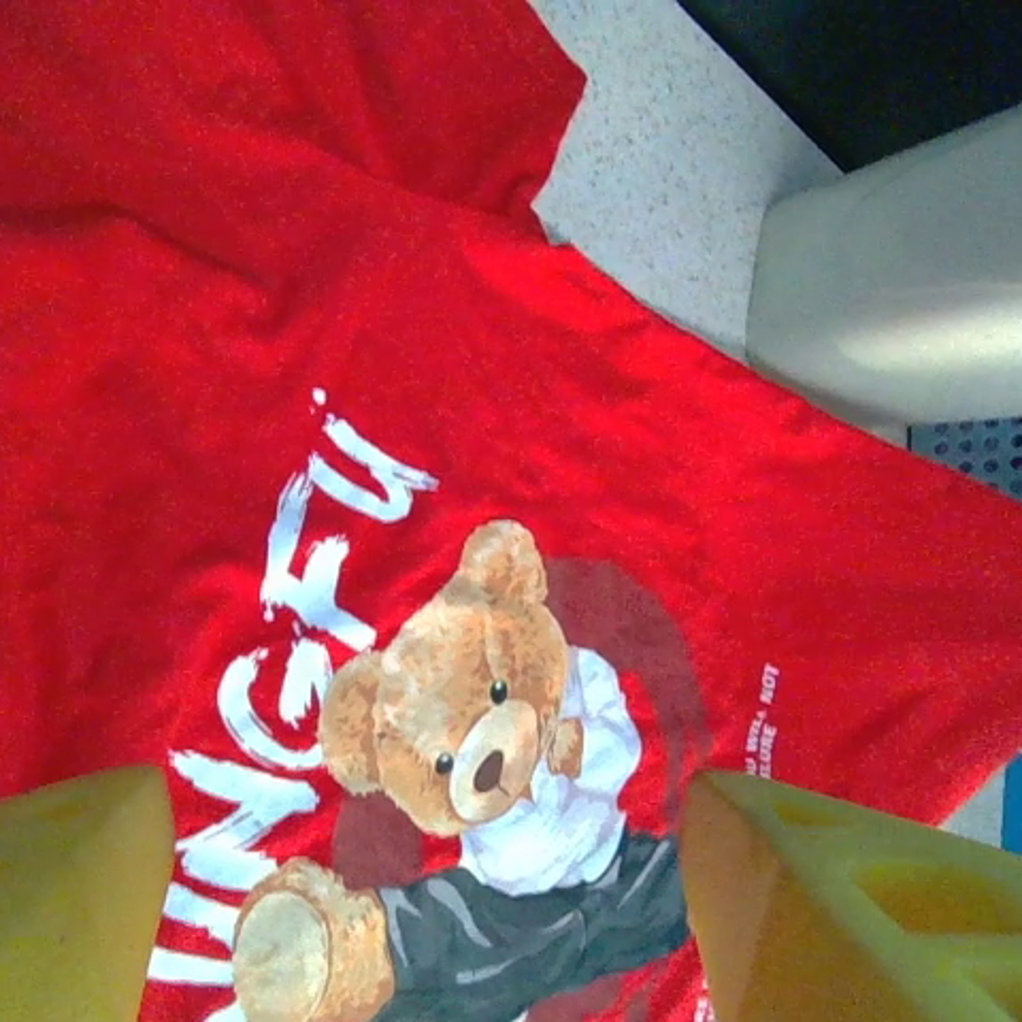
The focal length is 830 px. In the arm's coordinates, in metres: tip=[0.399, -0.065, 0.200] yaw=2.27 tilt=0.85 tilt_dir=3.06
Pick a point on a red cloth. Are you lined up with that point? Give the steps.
Red cloth: pixel (64, 254)
Going straight down, the gripper lands at: (31, 672)
Error right in the picture ≈ 0.003 m
Error up in the picture ≈ 0.124 m
Picture right, in the arm's axes = (cos(yaw), sin(yaw)) = (cos(2.27), sin(2.27)) = (-0.644, 0.765)
Picture up, in the arm's axes = (-sin(yaw), cos(yaw)) = (-0.765, -0.644)
Move = error right × picture right + error up × picture up = 0.003 × (-0.644, 0.765) + 0.124 × (-0.765, -0.644) = (-0.097, -0.078) m
Target = tip + move = (0.399, -0.065) + (-0.097, -0.078) = (0.302, -0.143) m
Length of the move = √((-0.097)² + (-0.078)²) = 0.124 m
Lined up (within 0.02 m)? 0.124 ≥ 0.02, so no
